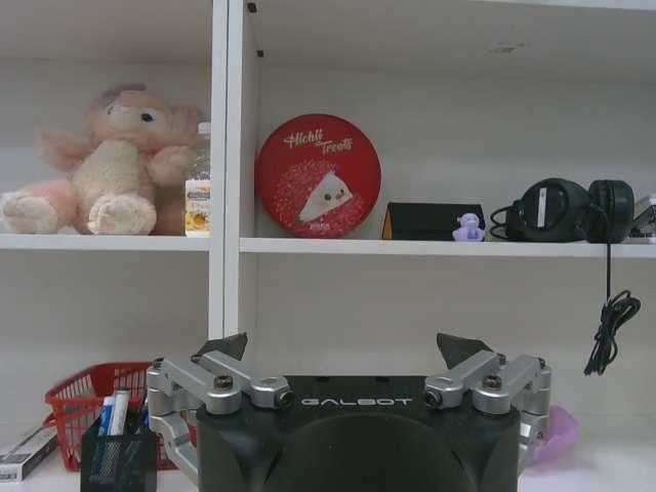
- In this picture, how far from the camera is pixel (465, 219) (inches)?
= 23.4
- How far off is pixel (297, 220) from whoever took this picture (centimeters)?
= 68.1
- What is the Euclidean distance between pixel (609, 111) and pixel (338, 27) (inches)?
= 22.8
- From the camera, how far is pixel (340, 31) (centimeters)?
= 61.5
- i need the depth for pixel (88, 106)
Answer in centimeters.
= 73.0
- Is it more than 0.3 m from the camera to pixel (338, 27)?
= Yes.
